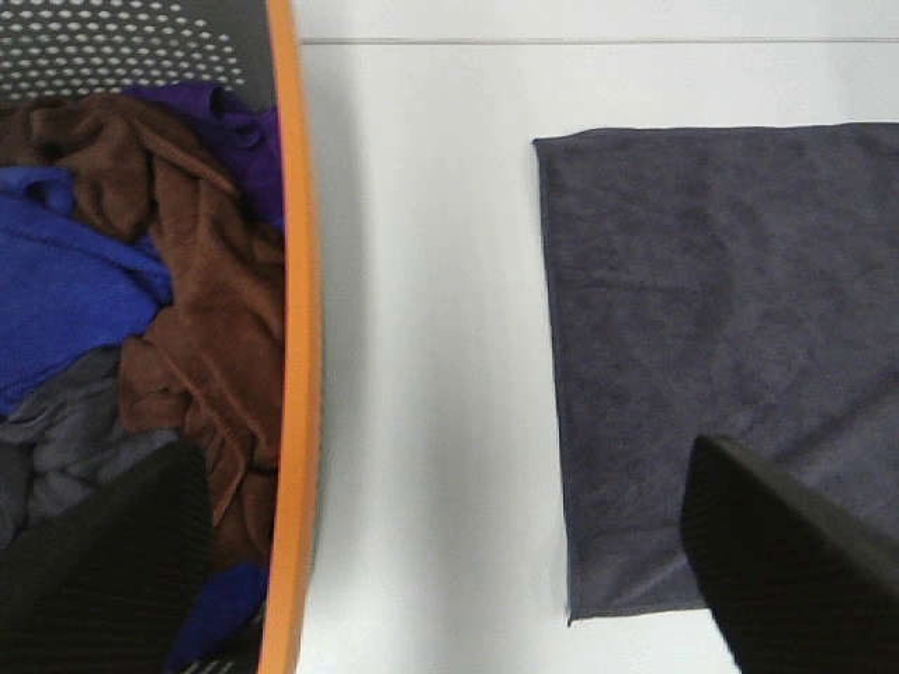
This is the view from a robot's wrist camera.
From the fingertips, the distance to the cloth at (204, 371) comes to 27.9 centimeters.
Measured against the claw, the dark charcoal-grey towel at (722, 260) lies right.
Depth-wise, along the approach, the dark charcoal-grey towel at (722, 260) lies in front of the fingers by 36.7 centimeters.
